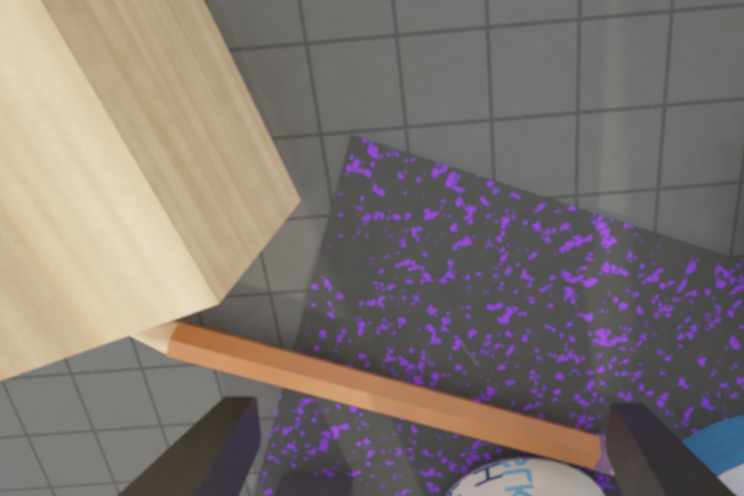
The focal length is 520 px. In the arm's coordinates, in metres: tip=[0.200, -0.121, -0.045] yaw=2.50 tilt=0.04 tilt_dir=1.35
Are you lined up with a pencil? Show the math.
Pencil: pixel (376, 393)
Spot straight below the gripper: (432, 370)
Error right in the picture ~ -0.014 m
Error up in the picture ~ -0.001 m
Picture right, in the arm's axes = (cos(yaw), sin(yaw)) = (cos(2.50), sin(2.50)) = (-0.801, 0.598)
Picture up, in the arm's axes = (-sin(yaw), cos(yaw)) = (-0.598, -0.801)
Move = error right * picture right + error up * picture up = -0.014 * (-0.801, 0.598) + (-0.001) * (-0.598, -0.801) = (0.012, -0.008) m
Goal = tip + move = (0.200, -0.121) + (0.012, -0.008) = (0.212, -0.129) m
Distance to move = sqrt(0.012**2 + (-0.008)**2) = 0.014 m
Lined up (within 0.02 m)? 0.014 < 0.02, so yes
